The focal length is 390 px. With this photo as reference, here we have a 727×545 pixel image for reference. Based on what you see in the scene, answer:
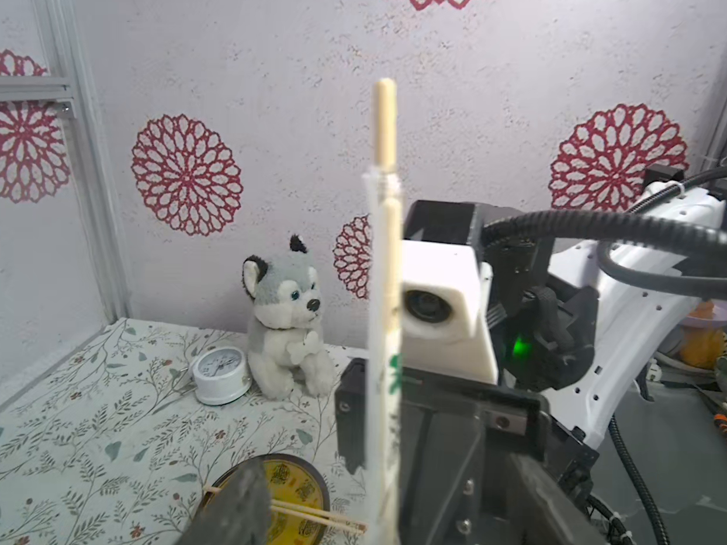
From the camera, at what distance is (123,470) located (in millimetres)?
556

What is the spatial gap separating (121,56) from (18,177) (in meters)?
0.236

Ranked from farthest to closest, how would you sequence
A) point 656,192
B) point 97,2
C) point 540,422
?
1. point 97,2
2. point 656,192
3. point 540,422

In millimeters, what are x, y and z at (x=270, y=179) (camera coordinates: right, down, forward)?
(-163, -157, 713)

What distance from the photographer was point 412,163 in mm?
653

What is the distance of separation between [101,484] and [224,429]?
0.149 metres

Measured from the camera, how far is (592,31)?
52.9 centimetres

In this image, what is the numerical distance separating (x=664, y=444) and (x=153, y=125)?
0.975 m

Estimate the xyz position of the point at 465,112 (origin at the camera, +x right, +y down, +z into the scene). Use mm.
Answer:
(163, -240, 605)

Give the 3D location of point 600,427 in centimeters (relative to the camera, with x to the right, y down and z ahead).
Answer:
(21.8, 13.3, 34.7)

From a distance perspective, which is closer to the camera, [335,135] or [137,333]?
[335,135]

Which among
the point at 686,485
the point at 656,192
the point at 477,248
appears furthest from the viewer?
the point at 686,485

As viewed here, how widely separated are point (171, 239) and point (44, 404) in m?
0.310

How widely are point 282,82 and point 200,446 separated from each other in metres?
0.532

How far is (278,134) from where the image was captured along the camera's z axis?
67.7cm

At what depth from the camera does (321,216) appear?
2.366 ft

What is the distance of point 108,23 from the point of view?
0.658 meters

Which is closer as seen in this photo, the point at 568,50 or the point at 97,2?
the point at 568,50

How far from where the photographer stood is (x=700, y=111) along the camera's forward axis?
540 millimetres

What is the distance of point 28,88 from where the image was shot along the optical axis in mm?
619

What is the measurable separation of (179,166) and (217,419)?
417 millimetres

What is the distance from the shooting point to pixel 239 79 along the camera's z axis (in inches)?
25.76

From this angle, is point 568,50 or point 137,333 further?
point 137,333
